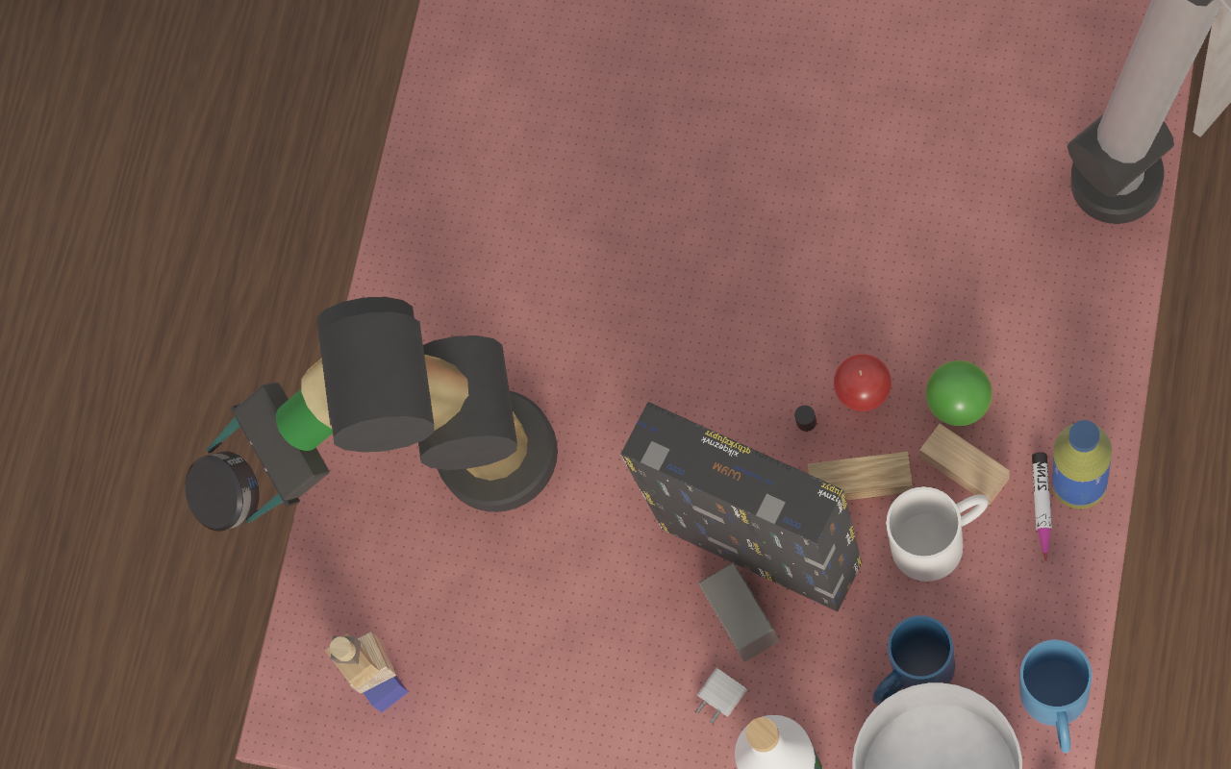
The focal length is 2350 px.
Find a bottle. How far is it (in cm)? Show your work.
Location: (1081, 464)
Edge pixels: (1053, 462), (1109, 466)
Size in pixels = sqrt((1109 - 1053)**2 + (466 - 462)**2) = 56 px
Real size ~ 5.6 cm
Depth = focal length * real size / size in pixels = 2350 * 5.6 / 56 = 235.0 cm
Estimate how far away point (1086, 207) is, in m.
2.603
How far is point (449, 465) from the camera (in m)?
2.474
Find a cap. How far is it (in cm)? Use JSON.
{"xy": [805, 418], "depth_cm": 257.3}
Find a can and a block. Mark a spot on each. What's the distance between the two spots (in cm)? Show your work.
Can: at (221, 490), depth ~ 257.8 cm
Block: at (964, 463), depth ~ 252.3 cm
Difference across the image ~ 80.6 cm
Depth difference = 257.8 - 252.3 = 5.5 cm
Distance = sqrt(difference across the image**2 + depth difference**2) = sqrt(80.6**2 + 5.5**2) = 80.8 cm
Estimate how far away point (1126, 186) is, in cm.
252.5
